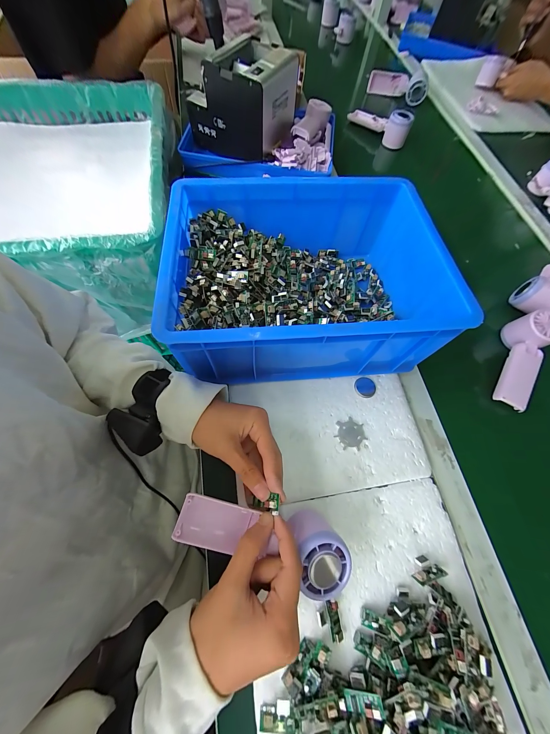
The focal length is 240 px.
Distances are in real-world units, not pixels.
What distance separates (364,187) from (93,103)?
620 millimetres

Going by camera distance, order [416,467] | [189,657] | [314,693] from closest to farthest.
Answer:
[189,657] < [314,693] < [416,467]

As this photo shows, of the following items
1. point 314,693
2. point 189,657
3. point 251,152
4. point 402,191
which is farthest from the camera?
point 251,152

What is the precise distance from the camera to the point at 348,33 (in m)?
0.796

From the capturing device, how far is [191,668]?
175 millimetres

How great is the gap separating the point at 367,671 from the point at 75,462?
34.1cm

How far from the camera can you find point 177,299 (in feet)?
0.928

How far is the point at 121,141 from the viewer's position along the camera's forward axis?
52.1cm

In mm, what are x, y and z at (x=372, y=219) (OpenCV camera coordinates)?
(157, -238, 395)

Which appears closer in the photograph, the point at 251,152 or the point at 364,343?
the point at 364,343

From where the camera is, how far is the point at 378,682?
0.231 m

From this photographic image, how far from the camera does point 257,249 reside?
0.341m

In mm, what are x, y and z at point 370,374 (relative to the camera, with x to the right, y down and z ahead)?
(139, 12, 357)

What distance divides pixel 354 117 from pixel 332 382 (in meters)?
0.745

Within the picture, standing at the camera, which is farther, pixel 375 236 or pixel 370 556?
pixel 375 236

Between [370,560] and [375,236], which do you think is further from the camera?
[375,236]

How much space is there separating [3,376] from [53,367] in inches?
2.51

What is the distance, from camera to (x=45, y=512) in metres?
0.196

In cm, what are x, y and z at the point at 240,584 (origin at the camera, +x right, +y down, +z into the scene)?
(-2.8, 17.7, 20.0)

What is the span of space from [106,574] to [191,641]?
0.405ft

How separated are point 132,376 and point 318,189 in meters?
0.354

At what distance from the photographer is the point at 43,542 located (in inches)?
7.61

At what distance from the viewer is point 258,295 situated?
33.1 centimetres
